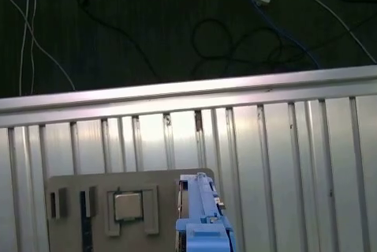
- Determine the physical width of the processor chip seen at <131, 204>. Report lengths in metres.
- 0.034 m
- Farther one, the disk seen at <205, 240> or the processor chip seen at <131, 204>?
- The processor chip
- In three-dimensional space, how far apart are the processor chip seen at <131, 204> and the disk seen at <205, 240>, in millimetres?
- 267 mm
